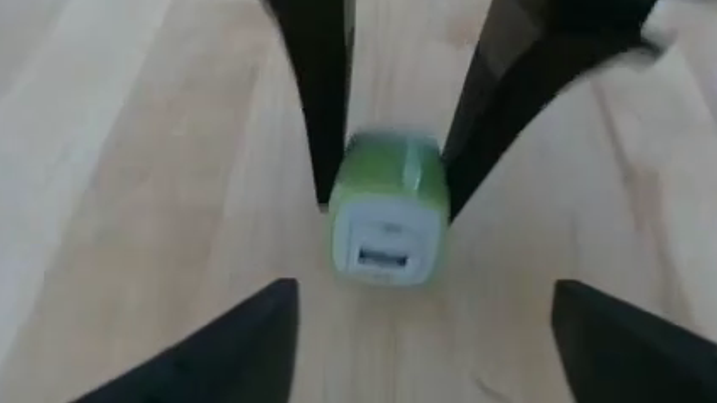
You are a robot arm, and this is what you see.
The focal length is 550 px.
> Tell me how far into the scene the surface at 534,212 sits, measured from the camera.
18.4 centimeters
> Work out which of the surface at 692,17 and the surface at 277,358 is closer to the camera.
the surface at 277,358
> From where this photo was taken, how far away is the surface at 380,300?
16.2 centimeters
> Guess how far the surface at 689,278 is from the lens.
17.0 centimeters
